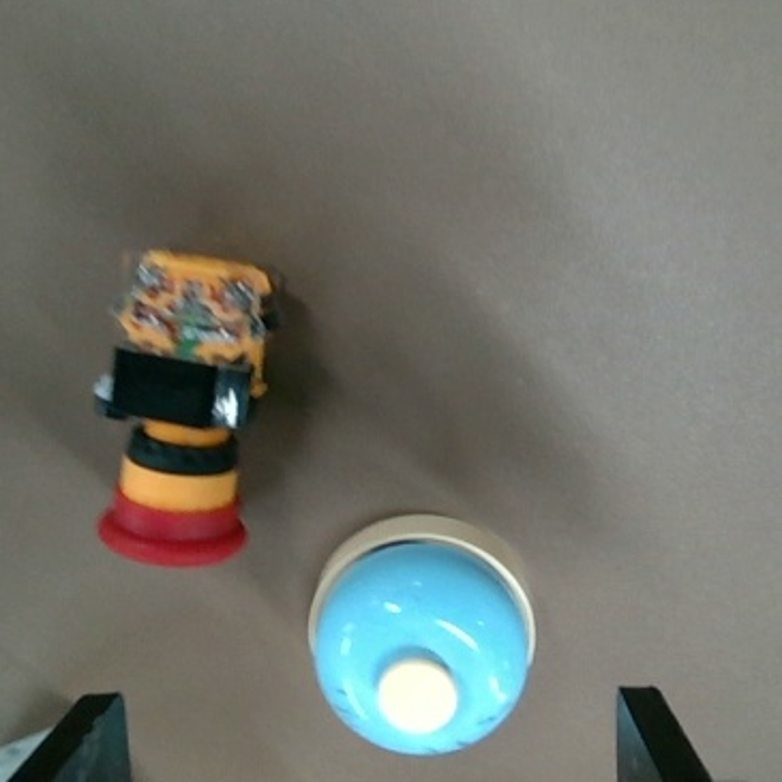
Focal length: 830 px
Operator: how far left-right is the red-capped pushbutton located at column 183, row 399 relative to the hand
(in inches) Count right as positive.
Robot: -1.9
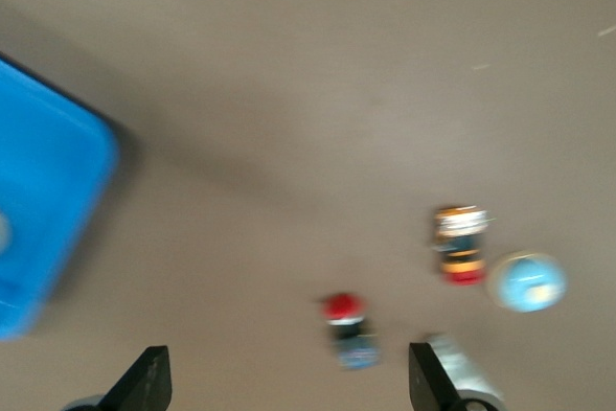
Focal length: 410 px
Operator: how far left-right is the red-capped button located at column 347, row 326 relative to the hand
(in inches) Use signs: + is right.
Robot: 1.9
